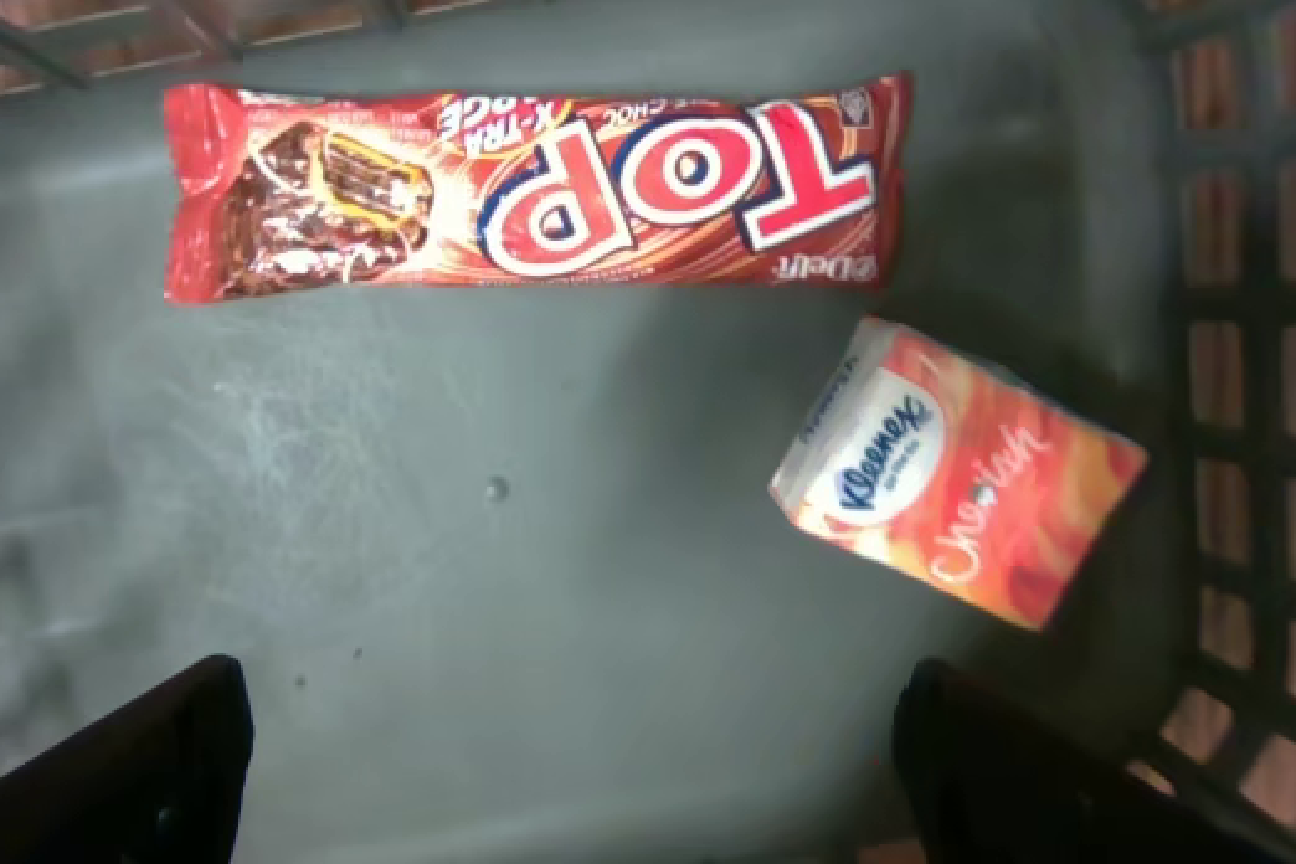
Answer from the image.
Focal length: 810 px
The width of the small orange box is 2 inches.
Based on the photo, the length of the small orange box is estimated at 3 inches.
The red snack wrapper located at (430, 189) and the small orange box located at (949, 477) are 5 inches apart.
